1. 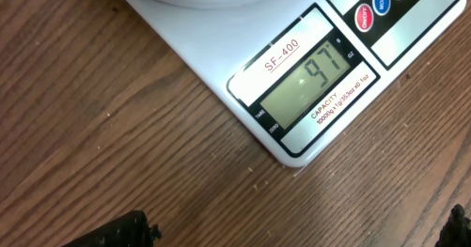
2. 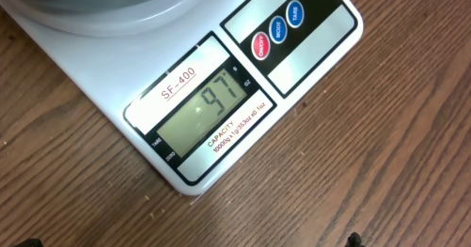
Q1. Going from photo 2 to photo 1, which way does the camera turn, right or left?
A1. left

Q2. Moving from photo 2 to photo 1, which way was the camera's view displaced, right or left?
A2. left

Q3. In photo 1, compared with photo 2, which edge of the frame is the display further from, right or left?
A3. left

